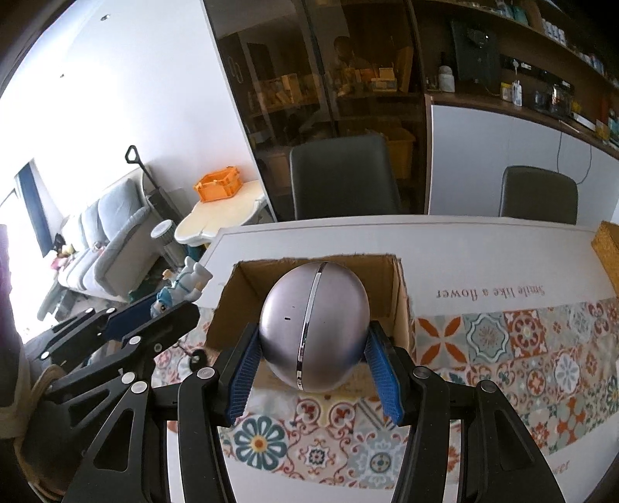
For the silver ball at column 314, row 318, the width is 5 cm.
